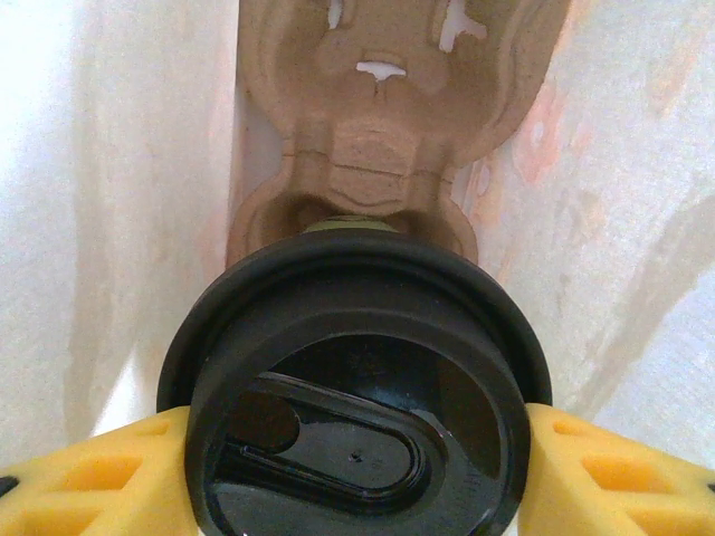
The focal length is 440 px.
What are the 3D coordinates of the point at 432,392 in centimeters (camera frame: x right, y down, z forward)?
(1.5, 2.2, 7.9)

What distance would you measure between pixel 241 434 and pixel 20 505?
3.3 cm

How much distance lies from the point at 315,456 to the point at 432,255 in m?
0.045

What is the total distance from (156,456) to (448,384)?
0.051 metres

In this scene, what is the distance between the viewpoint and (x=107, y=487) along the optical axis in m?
0.062

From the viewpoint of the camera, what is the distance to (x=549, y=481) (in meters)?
0.076

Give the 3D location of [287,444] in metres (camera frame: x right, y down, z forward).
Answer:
(-0.012, 0.033, 0.083)

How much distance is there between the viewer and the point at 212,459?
0.258 feet

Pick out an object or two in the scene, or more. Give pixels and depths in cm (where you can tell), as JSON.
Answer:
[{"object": "takeout coffee", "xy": [355, 391], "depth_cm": 8.0}, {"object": "brown pulp cup carrier", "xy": [380, 145]}]

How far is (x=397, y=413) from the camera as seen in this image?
0.080m

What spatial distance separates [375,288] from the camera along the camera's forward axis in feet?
0.264

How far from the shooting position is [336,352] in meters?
0.078

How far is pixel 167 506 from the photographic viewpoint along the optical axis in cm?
7.6

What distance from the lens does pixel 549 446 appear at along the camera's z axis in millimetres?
76
